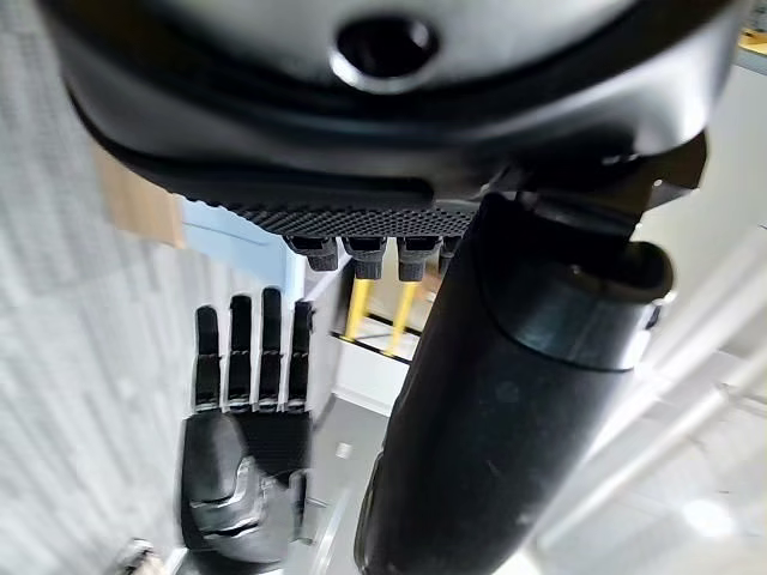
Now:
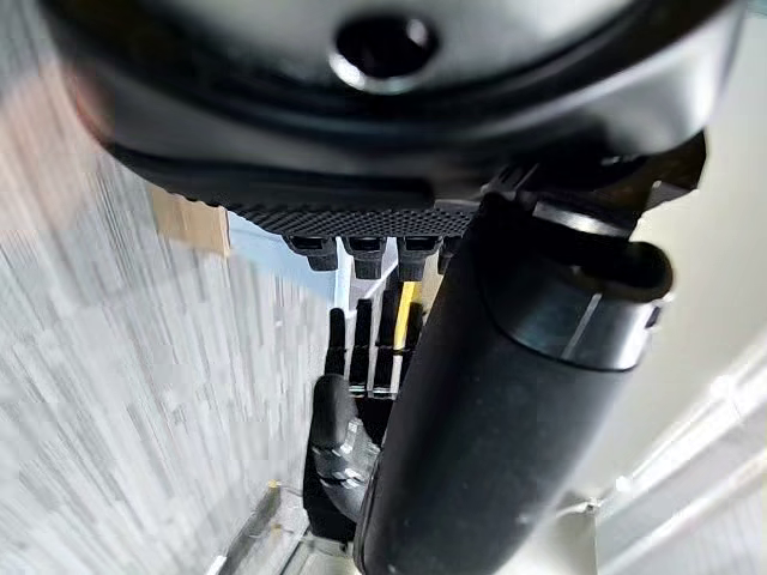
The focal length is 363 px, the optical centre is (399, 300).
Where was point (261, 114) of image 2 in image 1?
on the gripper
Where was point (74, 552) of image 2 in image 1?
[31, 539]
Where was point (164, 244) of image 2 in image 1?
[114, 235]
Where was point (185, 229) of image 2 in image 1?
[135, 220]
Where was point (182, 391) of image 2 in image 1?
[136, 380]
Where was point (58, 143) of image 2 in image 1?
[12, 137]
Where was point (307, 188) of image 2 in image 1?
on the gripper
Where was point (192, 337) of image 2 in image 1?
[145, 327]
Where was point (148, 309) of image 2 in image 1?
[99, 299]
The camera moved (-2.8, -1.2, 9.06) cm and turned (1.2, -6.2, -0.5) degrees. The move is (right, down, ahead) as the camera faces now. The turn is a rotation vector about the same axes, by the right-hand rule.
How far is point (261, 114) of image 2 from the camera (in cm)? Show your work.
Same point in image 1: it moves with the camera, so can't triangulate
Depth ≈ 4.8 cm
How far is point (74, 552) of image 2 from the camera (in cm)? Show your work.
Same point in image 1: (31, 539)
Lens distortion: too large to triangulate
Depth ≈ 91.5 cm
